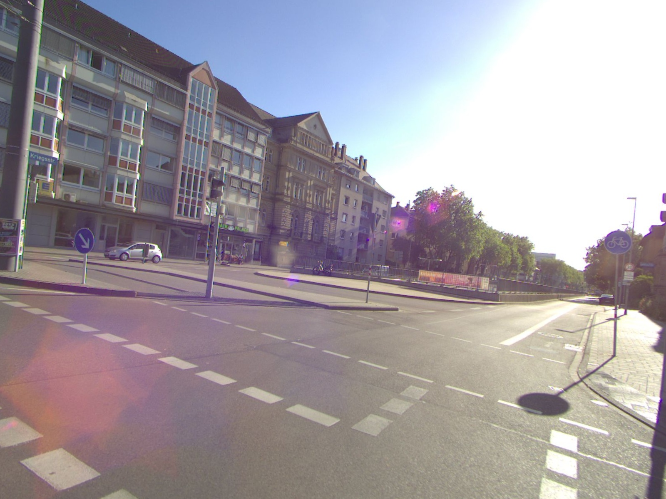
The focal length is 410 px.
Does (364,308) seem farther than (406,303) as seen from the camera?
No

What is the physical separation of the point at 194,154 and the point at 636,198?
38.9m

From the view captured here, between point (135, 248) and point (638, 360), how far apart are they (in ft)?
101

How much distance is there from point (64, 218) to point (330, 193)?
118 ft

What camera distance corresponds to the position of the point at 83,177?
3690cm

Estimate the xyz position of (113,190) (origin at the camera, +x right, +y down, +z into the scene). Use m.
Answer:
(-18.88, -4.89, 35.35)

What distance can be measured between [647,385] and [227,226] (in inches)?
1699

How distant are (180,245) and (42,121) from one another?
17079mm

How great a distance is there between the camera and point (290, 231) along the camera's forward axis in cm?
5571

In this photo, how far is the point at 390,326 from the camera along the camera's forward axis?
1102 cm

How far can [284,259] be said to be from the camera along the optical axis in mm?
55147

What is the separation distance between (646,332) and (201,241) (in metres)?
44.2

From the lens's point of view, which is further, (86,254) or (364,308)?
(364,308)

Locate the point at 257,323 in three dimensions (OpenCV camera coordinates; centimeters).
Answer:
(-160, 150, 859)

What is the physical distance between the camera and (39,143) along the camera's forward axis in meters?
30.6

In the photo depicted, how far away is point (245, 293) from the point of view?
14207 millimetres

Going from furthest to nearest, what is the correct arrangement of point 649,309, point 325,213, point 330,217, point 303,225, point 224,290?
1. point 330,217
2. point 325,213
3. point 303,225
4. point 649,309
5. point 224,290

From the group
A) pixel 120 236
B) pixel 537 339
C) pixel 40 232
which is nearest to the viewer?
pixel 537 339

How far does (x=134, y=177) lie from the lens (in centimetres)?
3669

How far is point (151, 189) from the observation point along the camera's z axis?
126ft

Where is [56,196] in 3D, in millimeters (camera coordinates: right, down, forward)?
(-21576, -4004, 32085)

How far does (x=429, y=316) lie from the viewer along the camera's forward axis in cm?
1493

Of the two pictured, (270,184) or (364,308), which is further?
(270,184)
